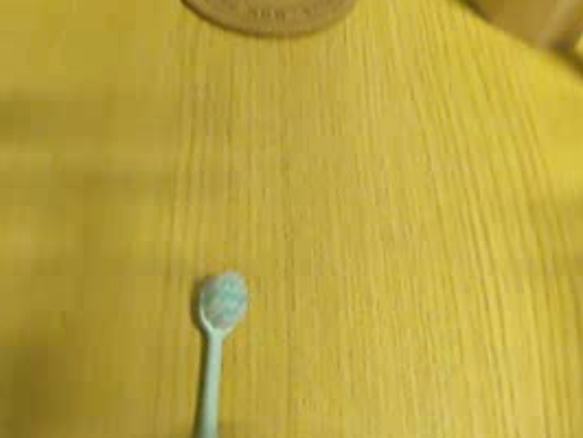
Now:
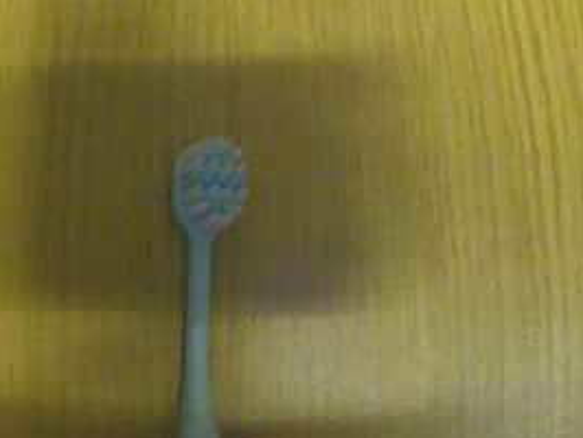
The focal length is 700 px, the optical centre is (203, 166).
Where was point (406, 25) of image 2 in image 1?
[398, 221]
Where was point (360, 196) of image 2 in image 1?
[369, 328]
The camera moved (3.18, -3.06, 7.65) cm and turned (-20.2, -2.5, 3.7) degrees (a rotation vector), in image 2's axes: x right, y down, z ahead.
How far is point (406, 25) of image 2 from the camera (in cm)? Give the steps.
Same point in image 1: (398, 221)
Lens distortion: too large to triangulate
Depth by eye: about 16.4 cm
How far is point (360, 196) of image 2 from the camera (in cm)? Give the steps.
Same point in image 1: (369, 328)
Lens distortion: too large to triangulate
Depth by eye: about 15.2 cm
